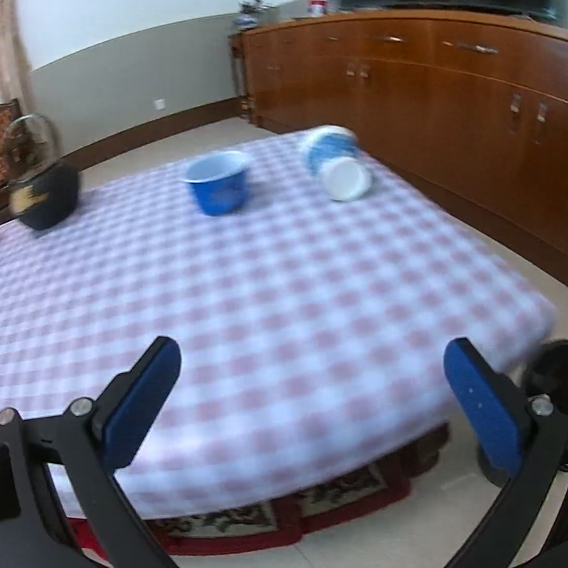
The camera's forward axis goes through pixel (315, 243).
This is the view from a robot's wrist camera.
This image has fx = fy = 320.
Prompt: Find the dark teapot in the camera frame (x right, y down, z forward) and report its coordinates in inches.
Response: [-16.1, -3.1, 13.8]

